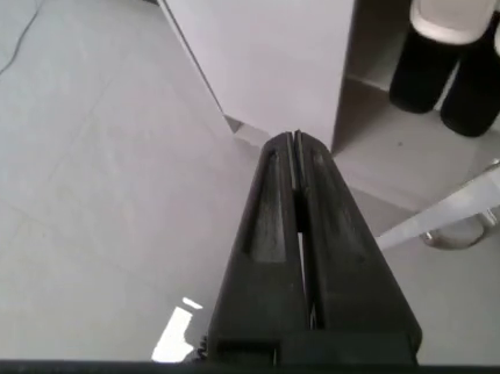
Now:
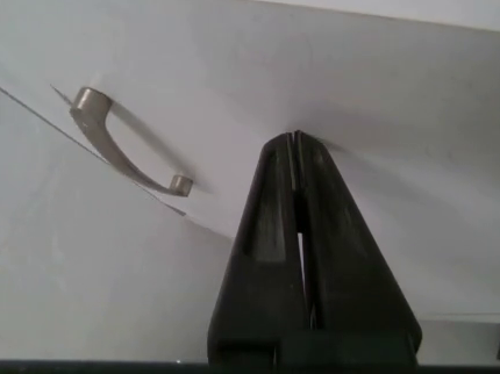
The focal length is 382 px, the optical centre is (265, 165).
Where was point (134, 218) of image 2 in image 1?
[186, 136]
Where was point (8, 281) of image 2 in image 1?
[71, 188]
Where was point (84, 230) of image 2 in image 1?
[139, 146]
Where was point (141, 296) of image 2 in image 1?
[196, 203]
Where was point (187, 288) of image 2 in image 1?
[239, 196]
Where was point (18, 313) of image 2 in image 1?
[82, 215]
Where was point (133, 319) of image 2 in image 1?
[190, 222]
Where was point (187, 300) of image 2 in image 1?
[239, 206]
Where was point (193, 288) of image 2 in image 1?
[244, 196]
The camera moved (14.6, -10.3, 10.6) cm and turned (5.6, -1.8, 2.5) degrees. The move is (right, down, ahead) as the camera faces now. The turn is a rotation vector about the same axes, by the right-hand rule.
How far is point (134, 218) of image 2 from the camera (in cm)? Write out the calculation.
Match in image 1: (186, 136)
Lens distortion: small
With the camera's turn undone = (186, 136) rotated by (-5.6, 1.8, -2.5) degrees = (198, 177)
Shift in x = 198 - 134 = 64 px
Pixels from centre = 198 - 265 = -67 px
Depth = (focal length · move right - pixels from centre · move ahead) / shift = (382 · 14.6 - (-67) · 10.6) / 64 = (5577.2 - (-710.2)) / 64 = 6287.4 / 64 = 98.2 cm
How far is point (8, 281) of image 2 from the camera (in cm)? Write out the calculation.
Match in image 1: (71, 188)
Lens distortion: small
With the camera's turn undone = (71, 188) rotated by (-5.6, 1.8, -2.5) degrees = (86, 233)
Shift in x = 86 - 8 = 78 px
Pixels from centre = 86 - 265 = -179 px
Depth = (focal length · move right - pixels from centre · move ahead) / shift = (382 · 14.6 - (-179) · 10.6) / 78 = (5577.2 - (-1897.4)) / 78 = 7474.6 / 78 = 95.8 cm
